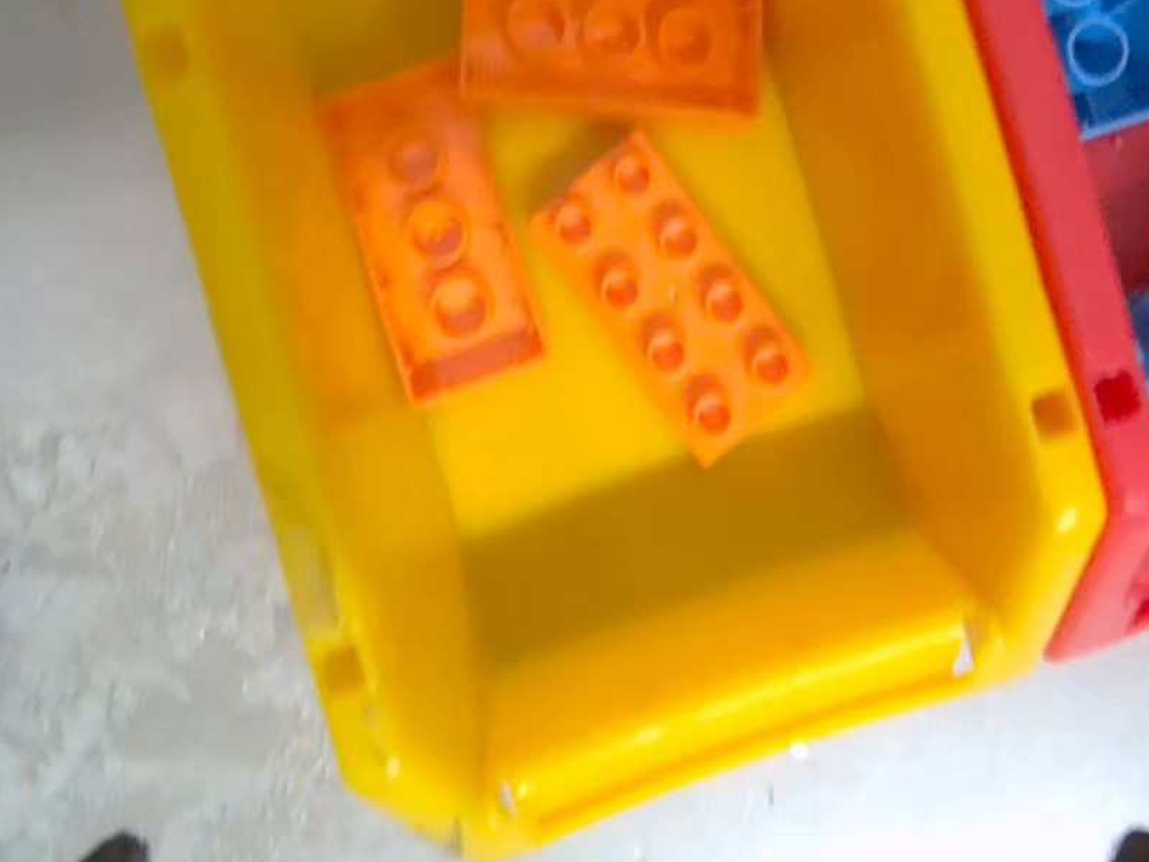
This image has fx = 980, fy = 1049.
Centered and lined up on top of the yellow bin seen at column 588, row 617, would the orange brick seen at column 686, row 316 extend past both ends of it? No
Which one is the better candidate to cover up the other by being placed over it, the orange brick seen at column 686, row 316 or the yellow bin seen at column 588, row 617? The yellow bin
